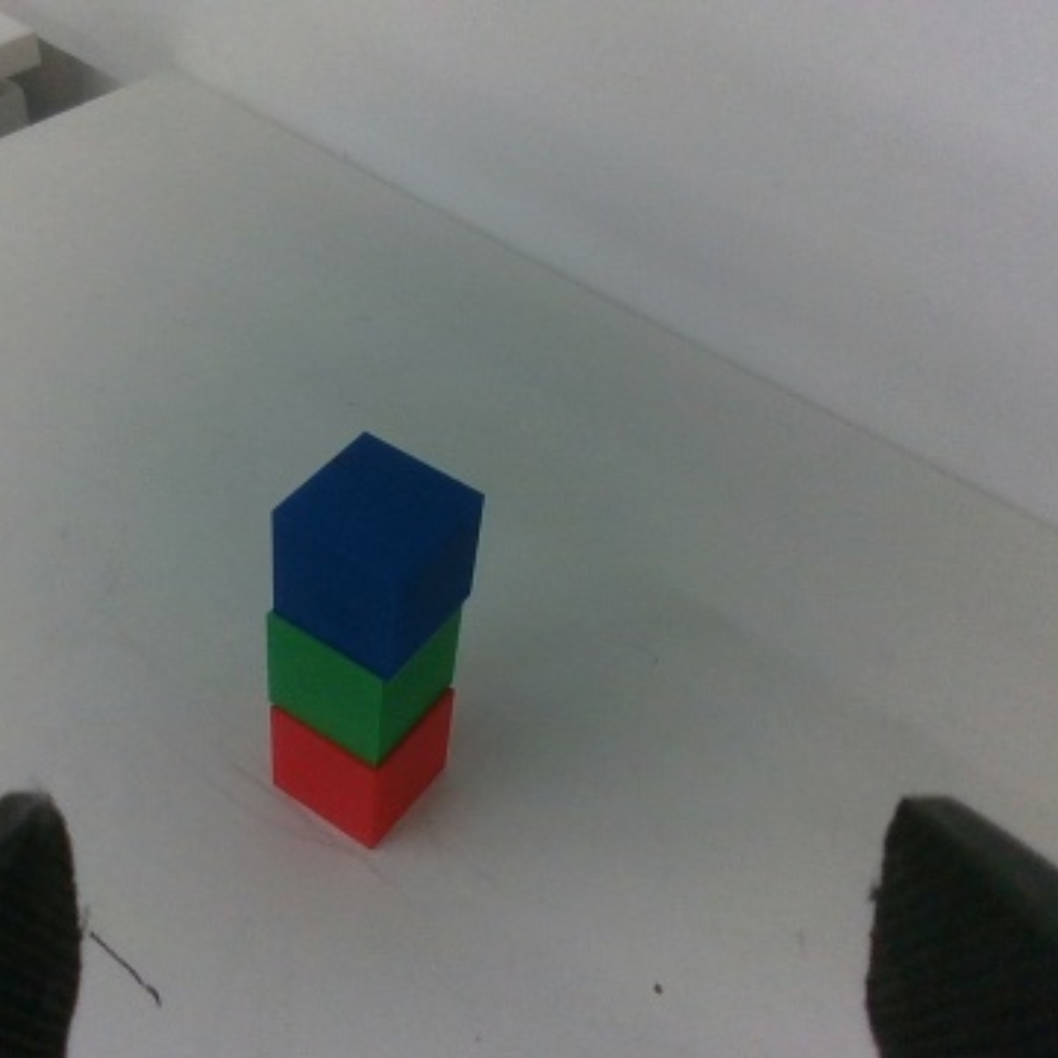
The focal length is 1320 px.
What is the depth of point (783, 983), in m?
0.480
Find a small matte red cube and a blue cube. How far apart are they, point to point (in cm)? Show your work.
Small matte red cube: pixel (362, 794), depth ≈ 49.0 cm
Blue cube: pixel (374, 527), depth ≈ 42.6 cm
Gap in the image plane ≈ 9.9 cm
Depth gap = 49.0 - 42.6 = 6.4 cm
Distance = √(gap in the image plane² + depth gap²) = √(9.9² + 6.4²) = 11.8 cm
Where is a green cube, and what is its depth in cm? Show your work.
Pixel: (362, 706)
Edges: (271, 689), (448, 687)
Size in the image = √((448 - 271)² + (689 - 687)²) = 177 px
Actual size ≈ 6.5 cm
Depth = focal length × actual size / size in the image = 1320 × 6.5 / 177 = 48.5 cm
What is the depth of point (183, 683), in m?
0.556
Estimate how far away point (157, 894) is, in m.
0.488
